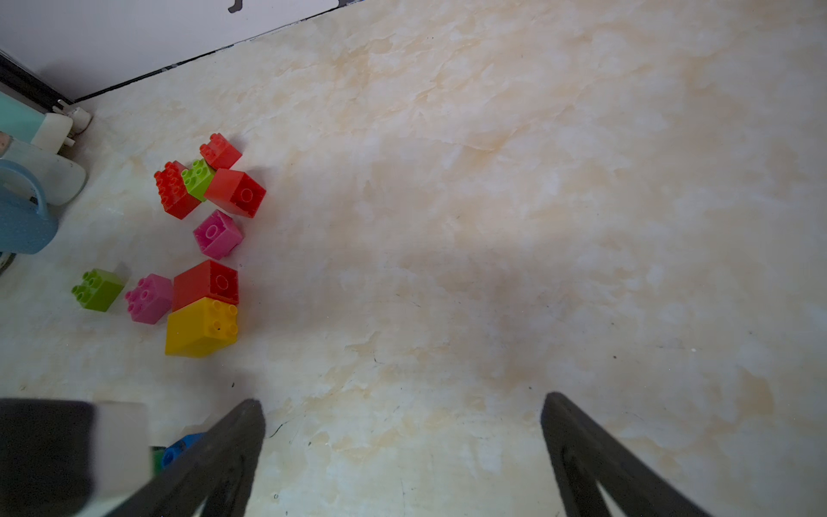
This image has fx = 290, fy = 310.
Question: Hey, quick one: is the pink brick at column 217, row 233 or the yellow brick at column 200, row 327 closer to the gripper's fingertips?
a: the pink brick b: the yellow brick
Answer: b

Question: In the camera image, which side of the gripper is the lime brick at column 197, row 179 on: left or right?
a: left b: right
Answer: a

Question: Down or up in the picture: which way must the lime brick at column 197, row 179 go to end up at the yellow brick at column 200, row 327?
a: down b: up
Answer: a

Question: The camera is staying still. Which way should the red block at column 206, row 284 move so it's centred from side to side in the photo?
a: left b: right
Answer: b

Question: Judging by the image, which way, down or up, should the red block at column 206, row 284 go to reach the lime brick at column 197, row 179?
a: up b: down
Answer: a

